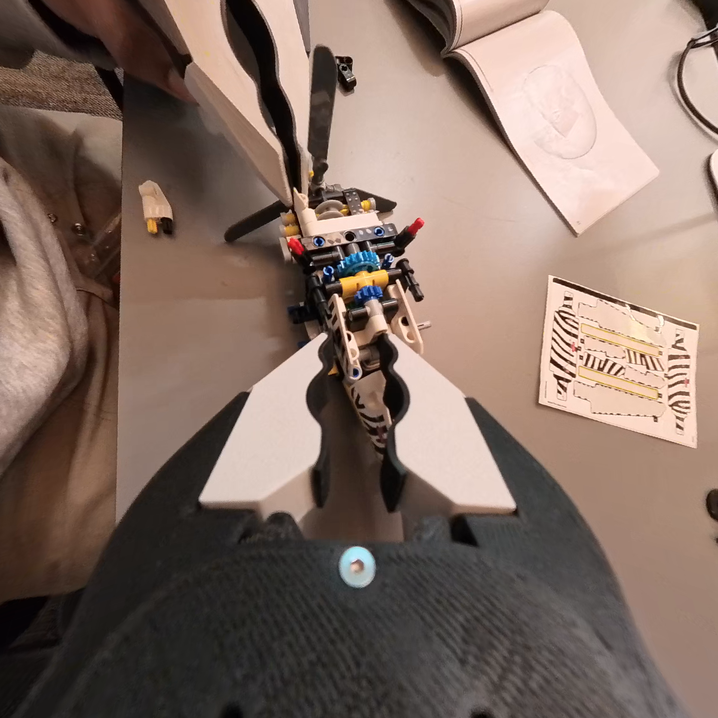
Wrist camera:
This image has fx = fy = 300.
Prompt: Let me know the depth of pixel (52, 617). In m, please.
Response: About 0.30 metres.

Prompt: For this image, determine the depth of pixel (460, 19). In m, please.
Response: About 0.24 metres.

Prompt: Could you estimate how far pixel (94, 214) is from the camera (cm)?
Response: About 26 centimetres.

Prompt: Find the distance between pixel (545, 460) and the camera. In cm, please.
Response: About 21 centimetres.

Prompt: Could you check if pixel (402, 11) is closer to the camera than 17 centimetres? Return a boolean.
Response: False

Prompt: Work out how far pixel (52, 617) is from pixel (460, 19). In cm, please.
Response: About 65 centimetres.

